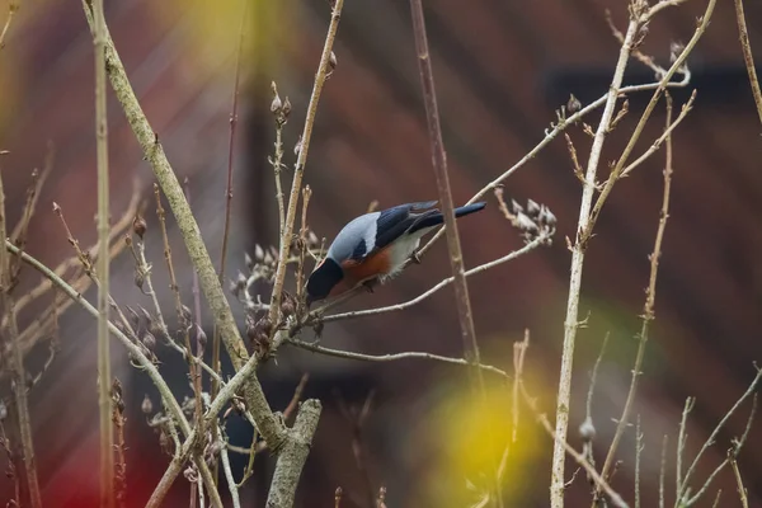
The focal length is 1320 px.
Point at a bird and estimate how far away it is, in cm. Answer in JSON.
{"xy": [376, 247], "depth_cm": 94.6}
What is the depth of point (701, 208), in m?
1.163
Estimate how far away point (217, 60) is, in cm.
114.0
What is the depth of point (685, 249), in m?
1.165
